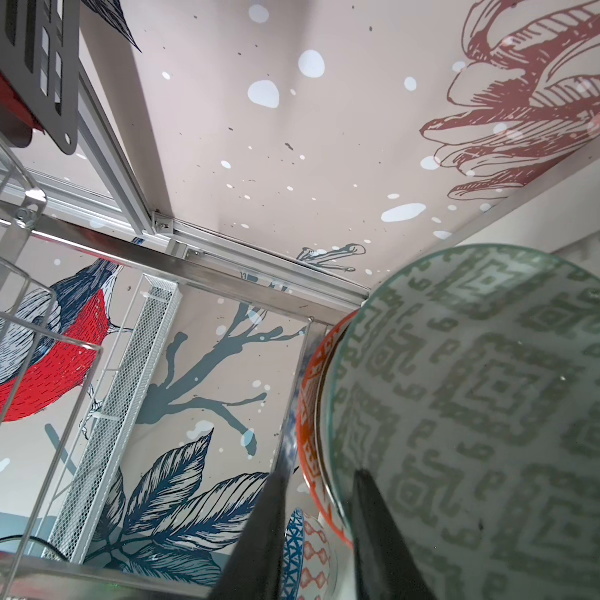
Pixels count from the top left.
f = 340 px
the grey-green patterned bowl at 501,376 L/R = right
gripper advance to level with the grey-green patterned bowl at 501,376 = 54 millimeters
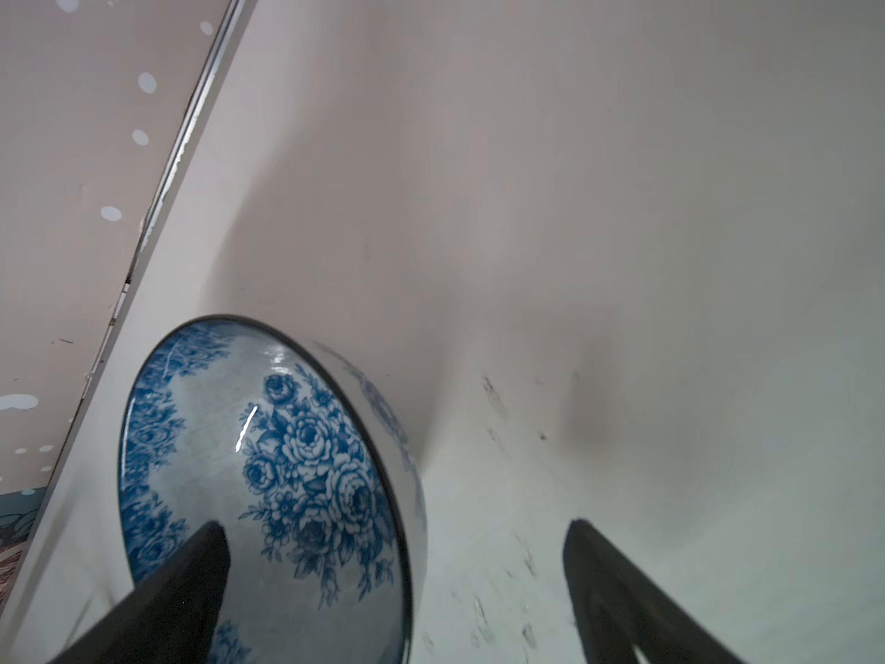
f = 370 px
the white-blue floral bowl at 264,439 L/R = left
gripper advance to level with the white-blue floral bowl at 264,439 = 60 millimeters
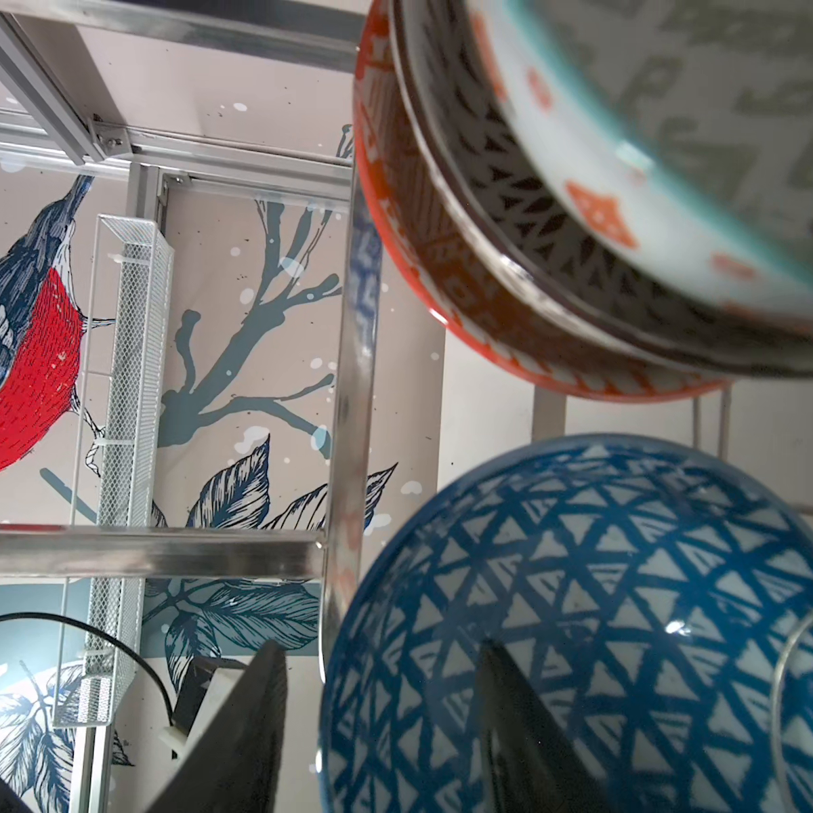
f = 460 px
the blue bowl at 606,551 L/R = right
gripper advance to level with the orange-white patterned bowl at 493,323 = 30 millimeters
